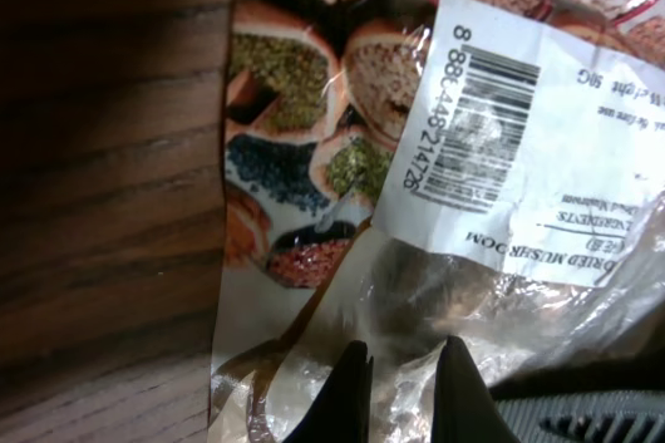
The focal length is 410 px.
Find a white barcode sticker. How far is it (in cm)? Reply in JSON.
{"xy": [540, 156], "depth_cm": 6.7}
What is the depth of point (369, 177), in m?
0.069
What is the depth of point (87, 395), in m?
0.068
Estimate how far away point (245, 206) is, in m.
0.066
